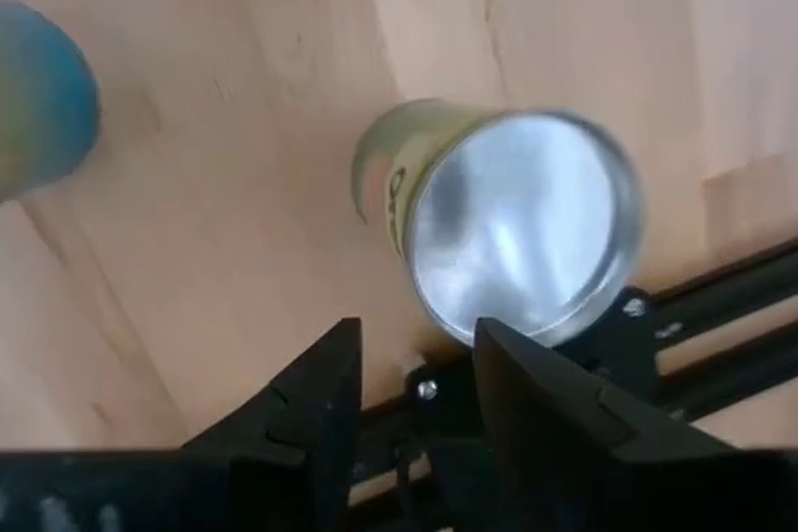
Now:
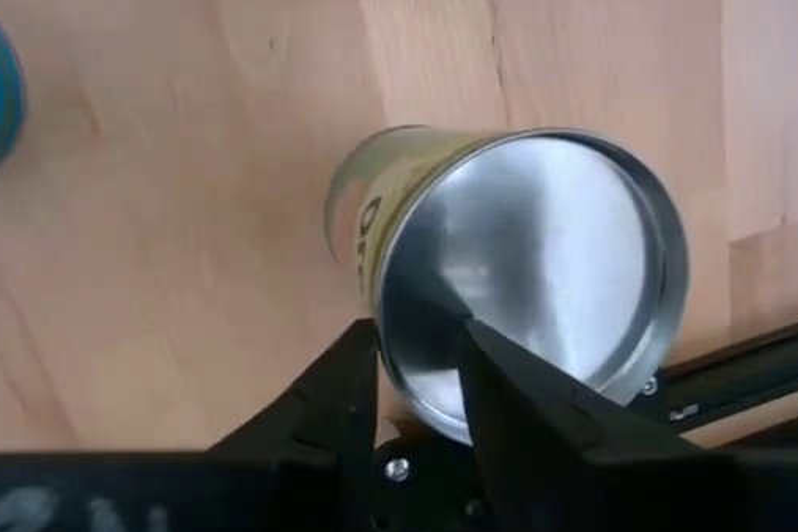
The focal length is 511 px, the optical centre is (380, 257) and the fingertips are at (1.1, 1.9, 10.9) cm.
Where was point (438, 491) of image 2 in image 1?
[460, 407]
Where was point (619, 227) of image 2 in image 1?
[592, 183]
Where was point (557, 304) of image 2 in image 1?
[547, 246]
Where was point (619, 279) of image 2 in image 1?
[592, 224]
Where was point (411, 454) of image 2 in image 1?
[439, 376]
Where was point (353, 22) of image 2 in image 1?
[367, 15]
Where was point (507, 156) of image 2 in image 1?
[502, 133]
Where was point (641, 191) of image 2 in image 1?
[608, 153]
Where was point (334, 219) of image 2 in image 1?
[363, 181]
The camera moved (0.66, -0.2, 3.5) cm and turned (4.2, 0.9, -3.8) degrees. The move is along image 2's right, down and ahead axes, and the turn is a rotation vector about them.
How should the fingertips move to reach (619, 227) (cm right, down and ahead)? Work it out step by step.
Same point in image 1: (592, 183)
Lens distortion: small
With the camera's turn undone = (592, 183) rotated by (-4.2, -0.9, 3.8) degrees = (584, 235)
Shift in x = 584 - 619 = -35 px
Pixels from centre = 584 - 380 = 204 px
Depth = (focal length * move right - pixels from centre * move ahead) / shift = (511 * 0.66 - 204 * 3.5) / (-35) = (337.26 - 714) / (-35) = -376.74 / (-35) = 10.8 cm
Right of the camera = (x - centre x) * depth / focal length = (619 - 380) * 10.8 / 511 = 5.1 cm
Down from the camera = (y - centre y) * depth / focal length = (227 - 257) * 10.8 / 511 = -0.6 cm
Offset = (right, down, depth) - fingertips = (5.1, -0.6, 10.8) - (1.1, 1.9, 10.9) = (4.0, -2.5, -0.1) cm
Between the fingers? no
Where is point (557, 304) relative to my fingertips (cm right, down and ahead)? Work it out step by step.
Same point in image 1: (547, 246)
Lens distortion: small
With the camera's turn undone = (547, 246) rotated by (-4.2, -0.9, 3.8) degrees = (538, 294)
Shift in x = 538 - 557 = -19 px
Pixels from centre = 538 - 380 = 158 px
Depth = (focal length * move right - pixels from centre * move ahead) / shift = (511 * 0.66 - 158 * 3.5) / (-19) = (337.26 - 553) / (-19) = -215.74 / (-19) = 11.4 cm
Right of the camera = (x - centre x) * depth / focal length = (557 - 380) * 11.4 / 511 = 3.9 cm
Down from the camera = (y - centre y) * depth / focal length = (304 - 257) * 11.4 / 511 = 1.0 cm
Offset = (right, down, depth) - fingertips = (3.9, 1.0, 11.4) - (1.1, 1.9, 10.9) = (2.8, -0.9, 0.5) cm
Between the fingers? maybe
